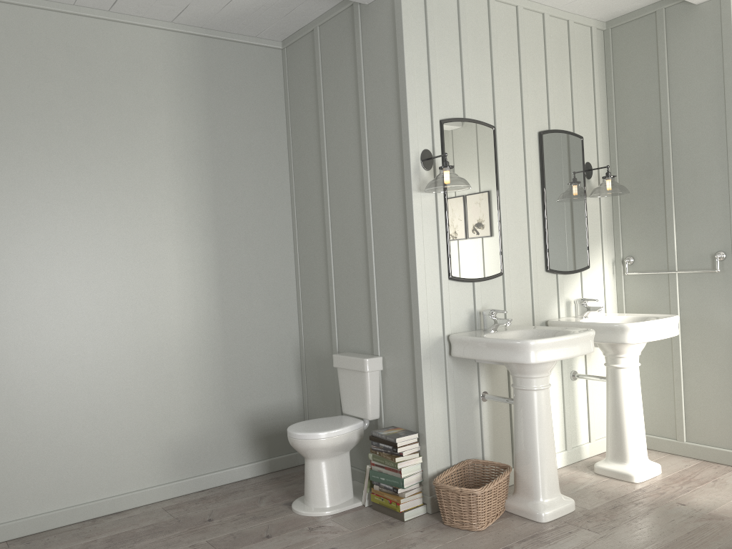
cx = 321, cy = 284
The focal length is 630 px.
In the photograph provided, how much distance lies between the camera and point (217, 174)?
387cm

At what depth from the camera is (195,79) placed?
12.5ft

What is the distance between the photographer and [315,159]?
3906 mm

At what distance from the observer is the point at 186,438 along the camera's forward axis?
147 inches

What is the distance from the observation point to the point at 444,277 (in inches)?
130

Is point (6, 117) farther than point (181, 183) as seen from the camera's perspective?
No

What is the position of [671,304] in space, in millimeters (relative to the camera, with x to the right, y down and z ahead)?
(2152, 122, 3887)

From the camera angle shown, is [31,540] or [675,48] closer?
[31,540]

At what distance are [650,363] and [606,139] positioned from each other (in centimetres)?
148

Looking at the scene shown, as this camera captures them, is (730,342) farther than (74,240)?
Yes

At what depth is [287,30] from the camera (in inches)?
155

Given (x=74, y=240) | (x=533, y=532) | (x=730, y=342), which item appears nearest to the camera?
(x=533, y=532)

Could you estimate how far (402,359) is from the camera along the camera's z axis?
3.34 metres

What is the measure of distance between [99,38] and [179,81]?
482 mm

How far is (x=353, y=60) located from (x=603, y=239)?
1.99 metres

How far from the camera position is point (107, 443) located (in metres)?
3.48

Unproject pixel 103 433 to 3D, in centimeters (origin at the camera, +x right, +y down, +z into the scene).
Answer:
(-120, 82, 347)

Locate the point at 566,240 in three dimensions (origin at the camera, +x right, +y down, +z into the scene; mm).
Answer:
(1495, -268, 3860)

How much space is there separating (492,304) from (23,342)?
250 centimetres

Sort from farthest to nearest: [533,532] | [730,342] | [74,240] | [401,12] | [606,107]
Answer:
1. [606,107]
2. [730,342]
3. [74,240]
4. [401,12]
5. [533,532]

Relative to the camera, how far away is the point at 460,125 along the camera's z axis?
3370mm

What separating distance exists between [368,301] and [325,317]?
0.45 meters

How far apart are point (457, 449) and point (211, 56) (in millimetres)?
2708
